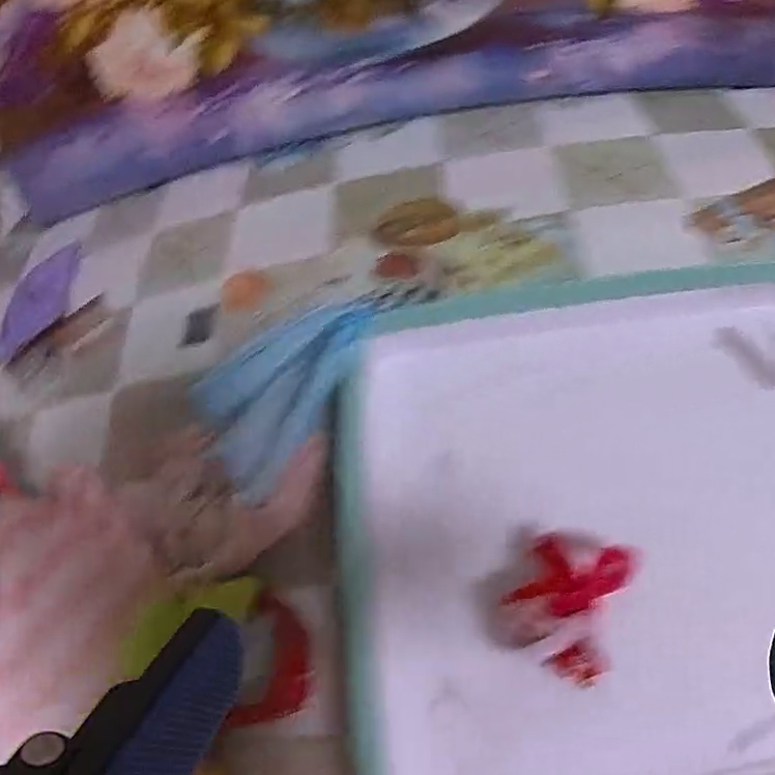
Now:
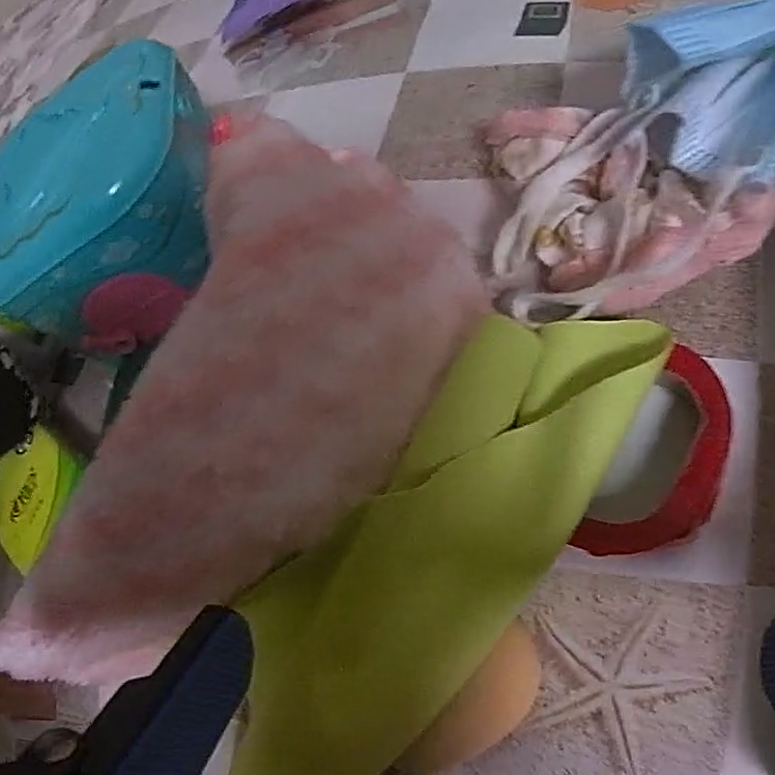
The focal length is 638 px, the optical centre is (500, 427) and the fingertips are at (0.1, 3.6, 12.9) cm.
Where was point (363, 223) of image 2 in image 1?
[65, 561]
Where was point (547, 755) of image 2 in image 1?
out of view
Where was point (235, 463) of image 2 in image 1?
[23, 706]
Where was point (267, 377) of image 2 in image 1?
[30, 664]
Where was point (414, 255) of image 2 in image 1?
[108, 566]
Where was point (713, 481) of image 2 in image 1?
[304, 672]
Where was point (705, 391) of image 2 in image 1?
[284, 618]
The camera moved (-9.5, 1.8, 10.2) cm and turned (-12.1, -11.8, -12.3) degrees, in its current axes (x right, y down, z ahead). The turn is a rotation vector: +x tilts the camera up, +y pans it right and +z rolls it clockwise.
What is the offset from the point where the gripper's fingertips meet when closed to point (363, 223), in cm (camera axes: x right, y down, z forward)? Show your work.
Same point in image 1: (65, 561)
Lens distortion: too large to triangulate
Depth ≈ 13.1 cm
Right of the camera ≈ -3.0 cm
Down from the camera ≈ -4.4 cm
From the fingertips = (right, down, depth) - fingertips = (-3.0, -4.4, 13.1) - (0.1, 3.6, 12.9) = (-3.1, -8.0, 0.2) cm
Is that point where the fingertips would close? no
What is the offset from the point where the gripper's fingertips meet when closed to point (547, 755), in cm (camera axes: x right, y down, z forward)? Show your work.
Same point in image 1: out of view, so can't triangulate
Depth ≈ 14.7 cm
Right of the camera ≈ 1.2 cm
Down from the camera ≈ 8.4 cm
From the fingertips = (right, down, depth) - fingertips = (1.2, 8.4, 14.7) - (0.1, 3.6, 12.9) = (1.1, 4.8, 1.8) cm
Is that point where the fingertips would close? no
